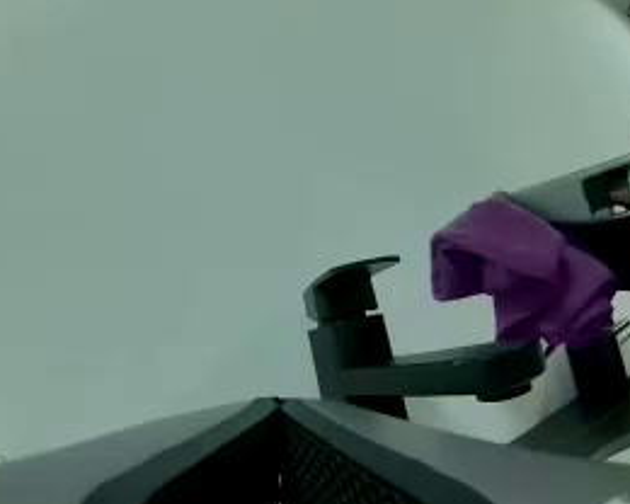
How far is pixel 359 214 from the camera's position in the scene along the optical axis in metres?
0.351

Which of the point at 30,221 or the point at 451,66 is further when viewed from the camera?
the point at 451,66

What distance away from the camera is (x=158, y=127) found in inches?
11.71

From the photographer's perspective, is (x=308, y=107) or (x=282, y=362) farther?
(x=308, y=107)

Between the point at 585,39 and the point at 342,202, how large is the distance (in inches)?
52.16

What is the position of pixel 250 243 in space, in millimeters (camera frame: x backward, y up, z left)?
(-297, 7, 53)

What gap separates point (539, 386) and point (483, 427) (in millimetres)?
101

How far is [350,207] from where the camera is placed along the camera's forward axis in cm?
35.0

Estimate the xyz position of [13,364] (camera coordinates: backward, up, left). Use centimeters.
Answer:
(-19.8, -8.1, 20.2)

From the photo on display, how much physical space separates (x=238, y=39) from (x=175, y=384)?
362 mm

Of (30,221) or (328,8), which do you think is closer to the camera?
(30,221)

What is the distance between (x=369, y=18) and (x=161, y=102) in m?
0.364

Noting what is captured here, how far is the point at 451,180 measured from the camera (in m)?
0.423

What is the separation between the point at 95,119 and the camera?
0.276 meters

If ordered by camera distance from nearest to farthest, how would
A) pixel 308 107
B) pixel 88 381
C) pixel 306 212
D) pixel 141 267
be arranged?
pixel 88 381, pixel 141 267, pixel 306 212, pixel 308 107

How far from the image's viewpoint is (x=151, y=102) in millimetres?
303

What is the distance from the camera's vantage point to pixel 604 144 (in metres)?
0.697

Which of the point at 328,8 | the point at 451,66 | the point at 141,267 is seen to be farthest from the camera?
the point at 451,66

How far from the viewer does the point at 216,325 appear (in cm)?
26.5

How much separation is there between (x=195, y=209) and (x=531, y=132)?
561 mm

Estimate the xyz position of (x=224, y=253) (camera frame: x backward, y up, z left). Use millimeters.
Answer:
(-285, -1, 72)

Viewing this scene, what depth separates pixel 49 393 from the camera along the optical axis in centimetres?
20.3

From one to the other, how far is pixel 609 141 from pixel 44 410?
3.531 ft
